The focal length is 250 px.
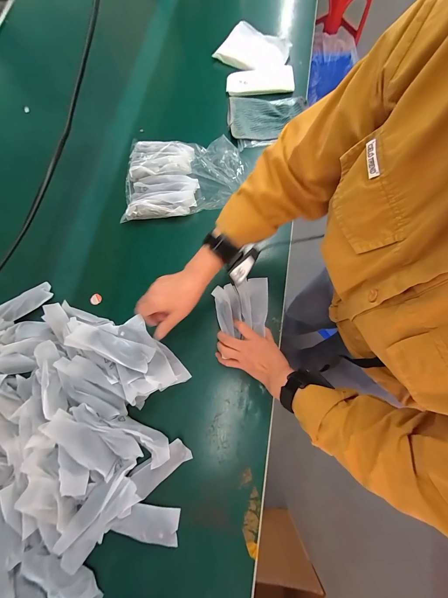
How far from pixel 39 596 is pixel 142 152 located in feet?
2.871

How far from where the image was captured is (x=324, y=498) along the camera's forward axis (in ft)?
4.161

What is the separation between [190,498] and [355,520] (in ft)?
4.040

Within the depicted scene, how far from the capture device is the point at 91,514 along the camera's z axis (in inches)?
15.81

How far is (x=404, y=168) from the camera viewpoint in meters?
0.205

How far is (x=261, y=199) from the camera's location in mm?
364

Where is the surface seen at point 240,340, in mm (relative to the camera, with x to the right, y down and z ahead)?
(31, 79, 472)

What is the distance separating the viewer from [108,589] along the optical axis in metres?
0.416

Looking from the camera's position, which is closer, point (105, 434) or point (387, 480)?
point (387, 480)

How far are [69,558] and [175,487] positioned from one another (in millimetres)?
180

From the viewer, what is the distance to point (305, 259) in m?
0.997

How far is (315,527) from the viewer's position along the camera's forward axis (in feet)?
3.829

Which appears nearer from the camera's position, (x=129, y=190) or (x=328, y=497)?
(x=129, y=190)

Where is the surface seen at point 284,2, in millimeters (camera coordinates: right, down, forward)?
(250, -1225, 1027)

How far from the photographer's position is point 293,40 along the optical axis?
74.1 cm

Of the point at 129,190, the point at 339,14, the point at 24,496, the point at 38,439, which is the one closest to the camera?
the point at 24,496

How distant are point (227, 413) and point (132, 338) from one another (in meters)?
0.236

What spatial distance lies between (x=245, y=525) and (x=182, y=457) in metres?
0.154

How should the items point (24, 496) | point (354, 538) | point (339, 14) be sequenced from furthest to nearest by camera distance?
point (339, 14), point (354, 538), point (24, 496)

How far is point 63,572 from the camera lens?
39.8 centimetres

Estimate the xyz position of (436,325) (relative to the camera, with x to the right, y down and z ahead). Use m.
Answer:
(0.177, 0.022, 0.207)

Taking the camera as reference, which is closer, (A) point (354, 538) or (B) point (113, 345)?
(B) point (113, 345)

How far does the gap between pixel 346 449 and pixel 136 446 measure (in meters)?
0.345
